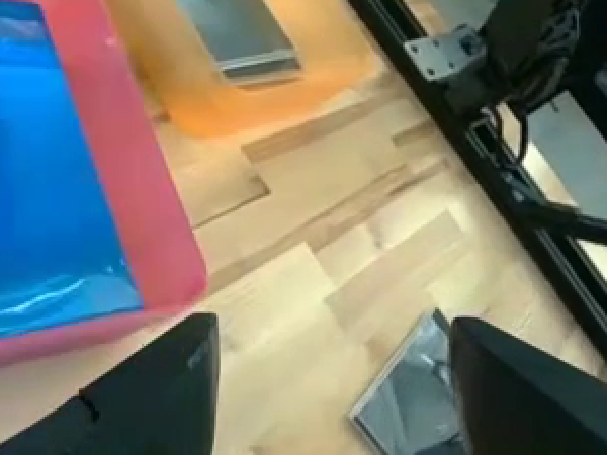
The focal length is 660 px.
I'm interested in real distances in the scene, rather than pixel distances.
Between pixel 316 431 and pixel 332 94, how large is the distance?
29.4cm

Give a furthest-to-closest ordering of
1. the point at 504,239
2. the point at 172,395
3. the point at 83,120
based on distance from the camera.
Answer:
1. the point at 504,239
2. the point at 83,120
3. the point at 172,395

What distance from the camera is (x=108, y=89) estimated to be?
44.1cm

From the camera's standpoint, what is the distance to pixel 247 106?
491 millimetres

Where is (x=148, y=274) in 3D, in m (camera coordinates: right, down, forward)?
(-0.087, 0.026, 0.364)

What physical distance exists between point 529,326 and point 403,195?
18.1 centimetres

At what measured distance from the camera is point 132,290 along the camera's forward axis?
355mm

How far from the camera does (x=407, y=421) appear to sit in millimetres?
486

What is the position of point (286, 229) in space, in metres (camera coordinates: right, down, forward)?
(-0.014, 0.002, 0.502)

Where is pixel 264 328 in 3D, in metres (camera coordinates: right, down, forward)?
(-0.027, 0.069, 0.444)

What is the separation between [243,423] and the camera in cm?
40.1

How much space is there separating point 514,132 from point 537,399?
0.807 meters

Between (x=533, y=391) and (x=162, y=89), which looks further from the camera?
(x=162, y=89)

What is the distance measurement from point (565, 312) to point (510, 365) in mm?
671

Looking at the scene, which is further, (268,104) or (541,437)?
(268,104)

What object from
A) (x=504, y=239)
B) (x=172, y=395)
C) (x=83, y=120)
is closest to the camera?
(x=172, y=395)

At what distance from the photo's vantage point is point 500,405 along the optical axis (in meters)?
0.088

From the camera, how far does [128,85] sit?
0.450 m

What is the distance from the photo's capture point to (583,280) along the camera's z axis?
0.726 meters

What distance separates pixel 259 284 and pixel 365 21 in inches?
15.86

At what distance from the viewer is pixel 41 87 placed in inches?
14.95

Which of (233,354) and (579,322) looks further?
(579,322)

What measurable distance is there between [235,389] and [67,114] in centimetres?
19.6
